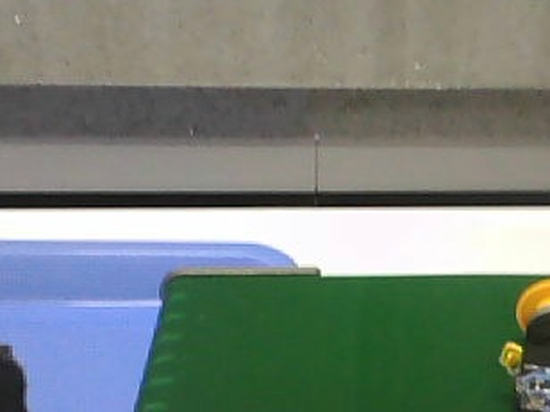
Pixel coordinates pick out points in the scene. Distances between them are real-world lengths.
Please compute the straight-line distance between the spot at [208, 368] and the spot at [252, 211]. 0.254 meters
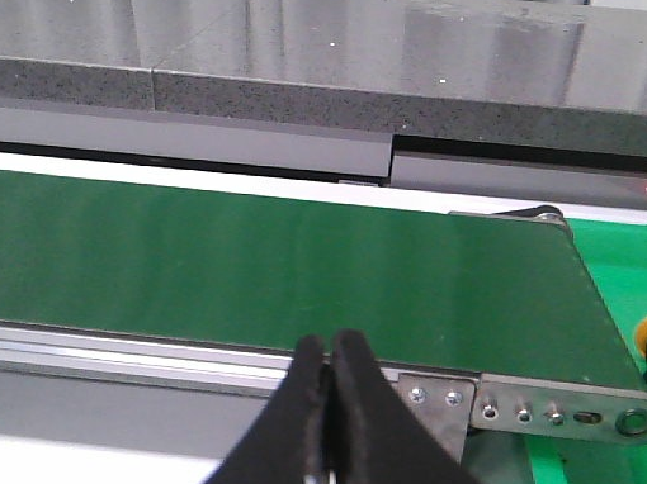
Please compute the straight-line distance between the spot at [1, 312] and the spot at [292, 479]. 0.267 meters
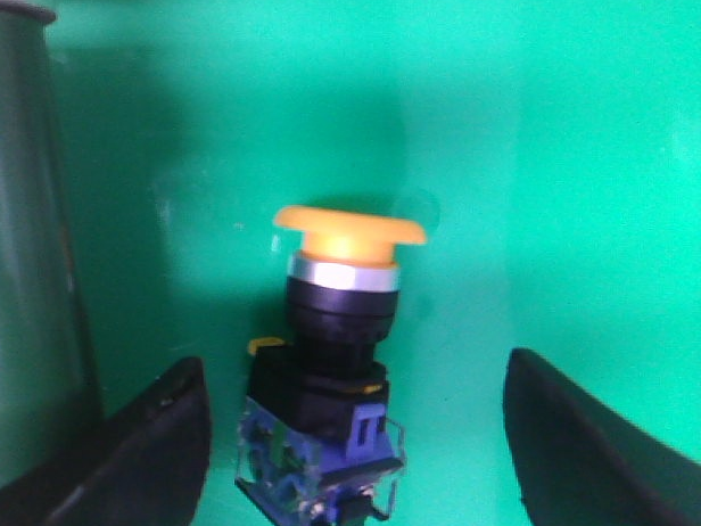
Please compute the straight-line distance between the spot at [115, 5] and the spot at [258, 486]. 0.116 meters
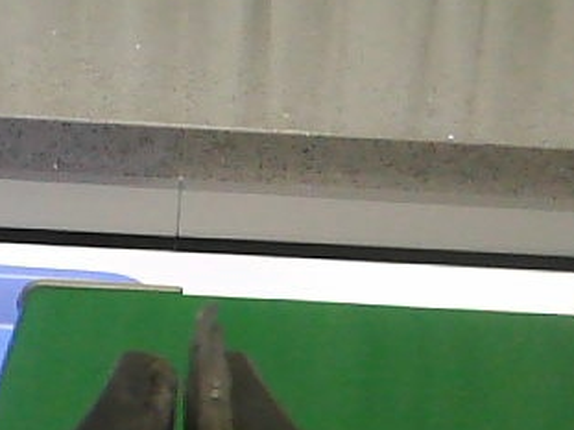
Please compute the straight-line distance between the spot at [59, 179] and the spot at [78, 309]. 0.199 meters
